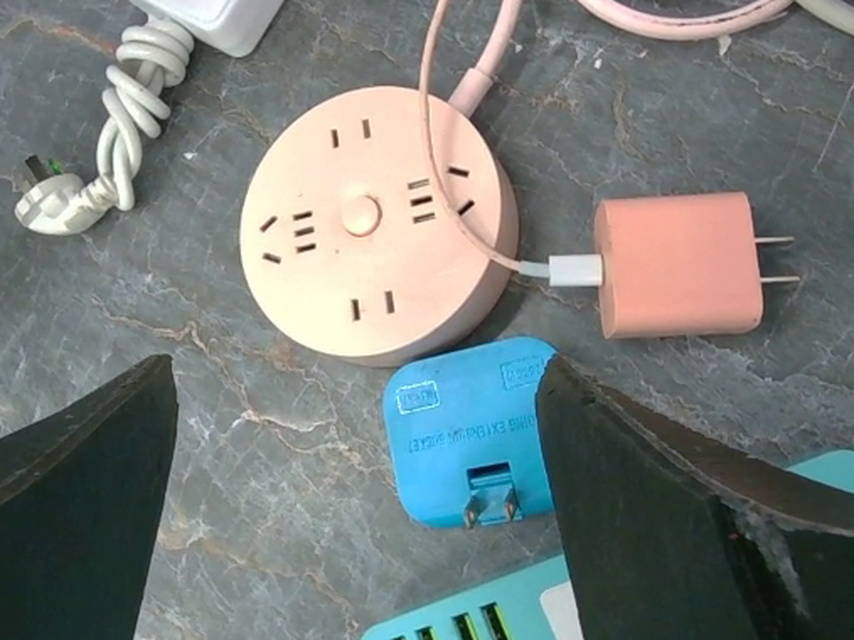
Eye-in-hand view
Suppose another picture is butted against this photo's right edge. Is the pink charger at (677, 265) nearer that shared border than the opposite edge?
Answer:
yes
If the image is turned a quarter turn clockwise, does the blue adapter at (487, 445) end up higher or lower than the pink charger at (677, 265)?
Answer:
higher
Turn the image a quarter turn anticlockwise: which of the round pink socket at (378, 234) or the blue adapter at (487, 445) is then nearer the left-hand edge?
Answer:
the round pink socket
